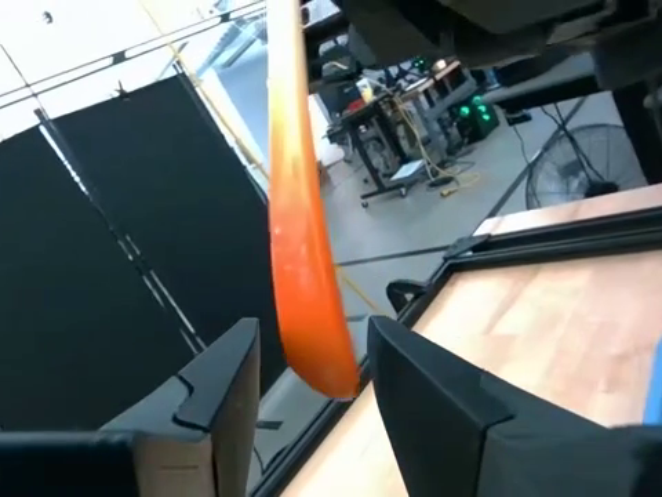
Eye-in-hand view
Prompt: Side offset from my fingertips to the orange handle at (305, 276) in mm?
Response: Left by 3 mm

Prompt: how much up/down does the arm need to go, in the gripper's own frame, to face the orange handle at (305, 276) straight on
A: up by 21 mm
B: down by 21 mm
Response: A: up by 21 mm

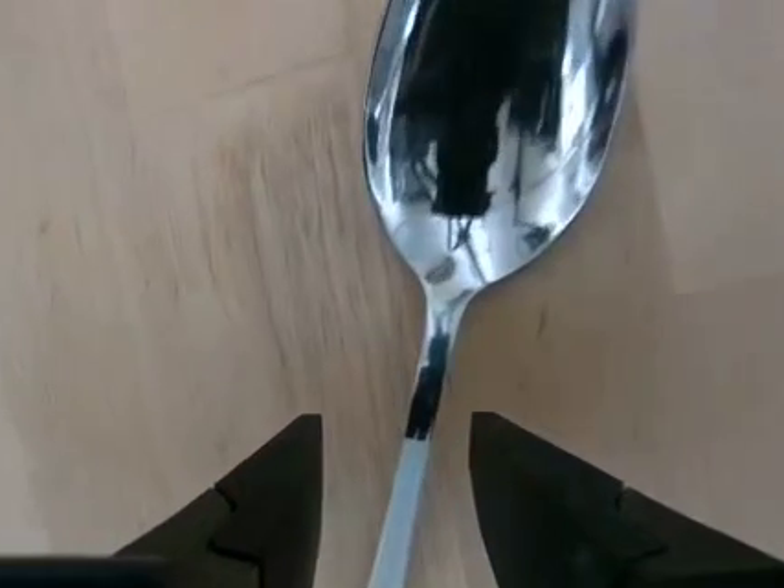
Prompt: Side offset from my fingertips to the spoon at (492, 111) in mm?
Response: Right by 15 mm

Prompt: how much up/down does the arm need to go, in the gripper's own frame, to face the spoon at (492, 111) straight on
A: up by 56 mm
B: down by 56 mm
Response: A: up by 56 mm

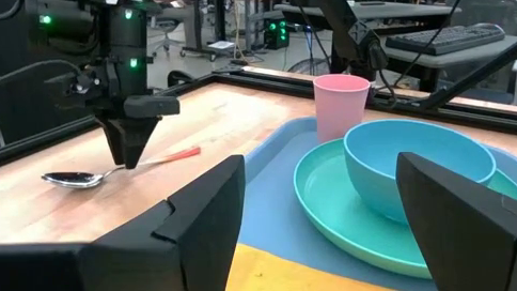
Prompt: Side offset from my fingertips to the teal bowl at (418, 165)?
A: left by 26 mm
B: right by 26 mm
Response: B: right by 26 mm

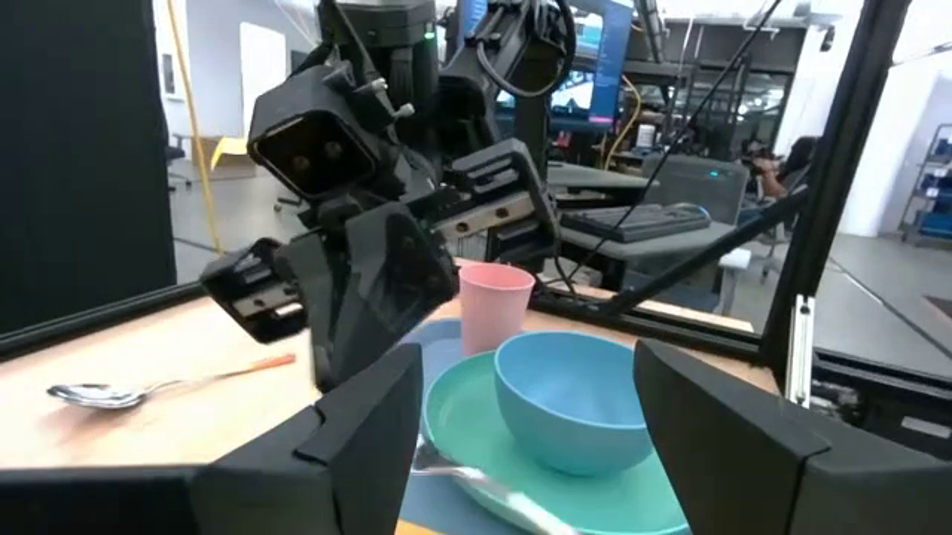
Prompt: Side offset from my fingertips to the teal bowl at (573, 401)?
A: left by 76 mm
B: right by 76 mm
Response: B: right by 76 mm

